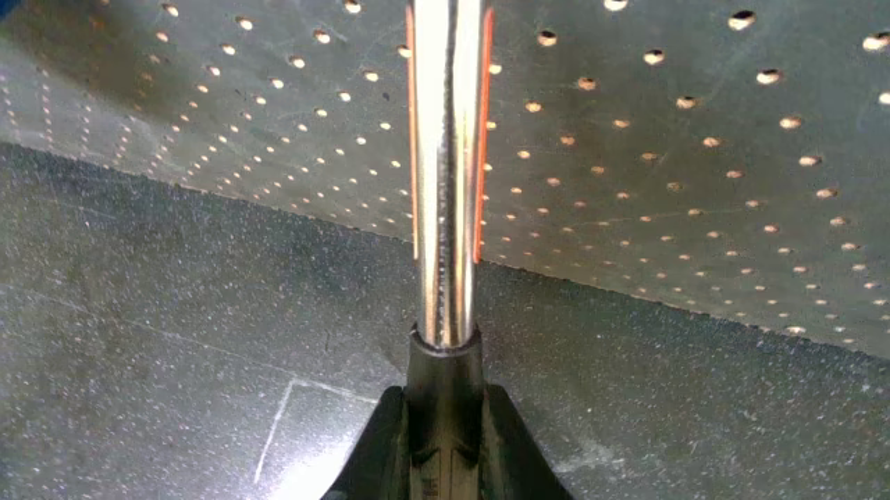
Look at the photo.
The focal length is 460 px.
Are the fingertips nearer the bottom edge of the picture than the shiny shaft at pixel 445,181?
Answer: Yes.
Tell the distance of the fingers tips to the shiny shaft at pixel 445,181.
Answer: 2.1 in.
